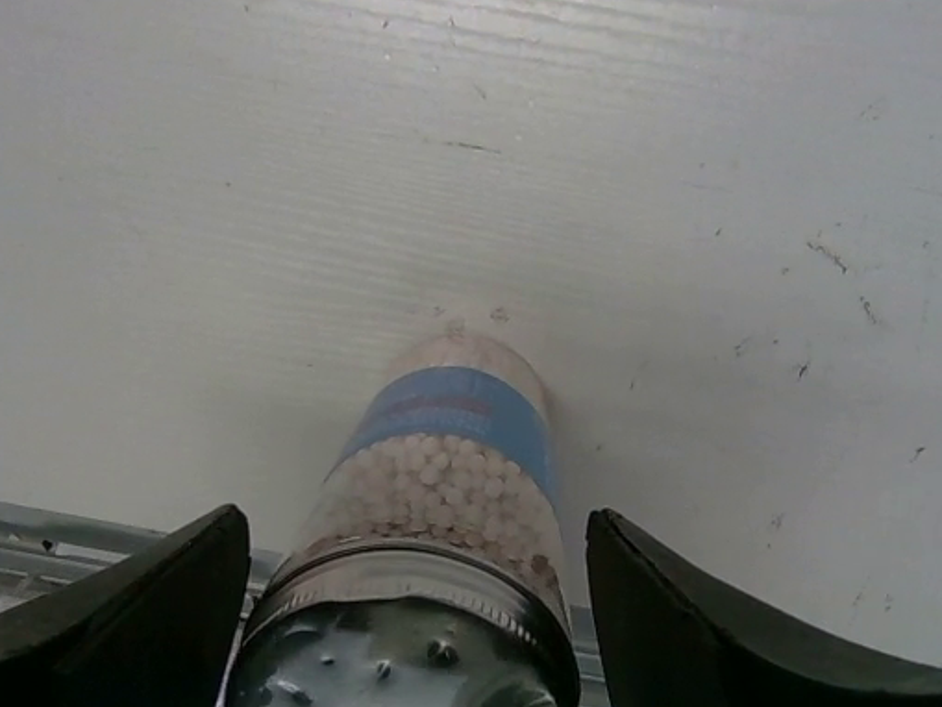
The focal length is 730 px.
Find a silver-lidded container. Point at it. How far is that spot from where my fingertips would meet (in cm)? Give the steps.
Where the fingertips would meet: at (417, 523), depth ≈ 14.9 cm
Silver-lidded container: at (404, 682), depth ≈ 11.1 cm
Ahead = object depth - fingertip depth = 11.1 - 14.9 = -3.8 cm
Right of the fingertips ≈ 0.0 cm
Down from the fingertips ≈ 2.0 cm
Total distance = sqrt(ahead^2 + right^2 + down^2) = sqrt((-3.8)^2 + 0.0^2 + 2.0^2) = 4.3 cm
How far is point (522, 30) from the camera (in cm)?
20.3
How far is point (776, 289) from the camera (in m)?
0.225
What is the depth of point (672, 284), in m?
0.227
